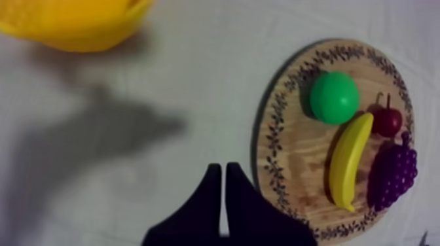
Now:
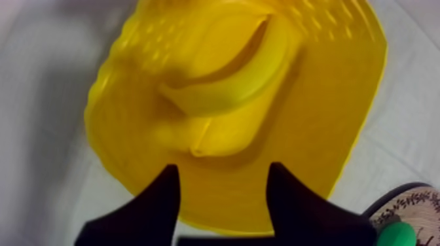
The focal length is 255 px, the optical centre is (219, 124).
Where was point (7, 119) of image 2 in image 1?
out of view
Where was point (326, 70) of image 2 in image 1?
out of view
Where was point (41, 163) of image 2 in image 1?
out of view
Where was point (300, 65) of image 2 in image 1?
out of view
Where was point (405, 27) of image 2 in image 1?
out of view
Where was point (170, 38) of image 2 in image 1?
out of view
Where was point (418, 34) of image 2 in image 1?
out of view
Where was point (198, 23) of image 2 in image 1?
out of view
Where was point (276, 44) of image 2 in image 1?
out of view
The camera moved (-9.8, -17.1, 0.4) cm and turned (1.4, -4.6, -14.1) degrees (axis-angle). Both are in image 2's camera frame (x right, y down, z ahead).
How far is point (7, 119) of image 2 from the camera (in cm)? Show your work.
Same point in image 1: out of view, so can't triangulate
Depth ≈ 25.3 cm
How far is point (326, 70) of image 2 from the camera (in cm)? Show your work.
Same point in image 1: out of view, so can't triangulate
Depth ≈ 23.7 cm
